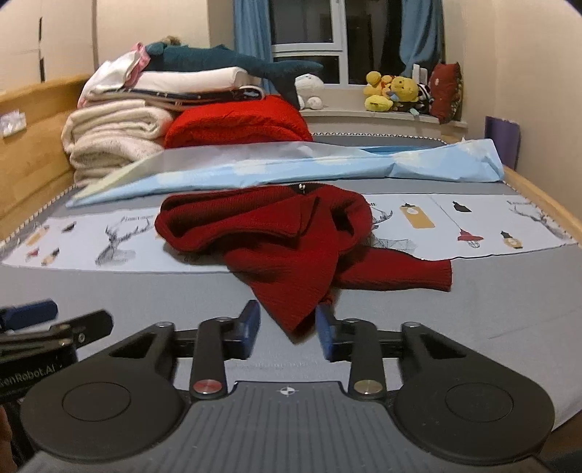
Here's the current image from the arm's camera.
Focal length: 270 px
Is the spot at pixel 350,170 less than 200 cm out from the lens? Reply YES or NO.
YES
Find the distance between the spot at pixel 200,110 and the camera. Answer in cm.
95.4
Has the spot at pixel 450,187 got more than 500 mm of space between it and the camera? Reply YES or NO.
YES
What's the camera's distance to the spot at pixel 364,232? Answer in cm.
49.8
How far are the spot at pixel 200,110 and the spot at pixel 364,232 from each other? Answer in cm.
85.2
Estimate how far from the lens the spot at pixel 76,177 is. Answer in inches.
41.0
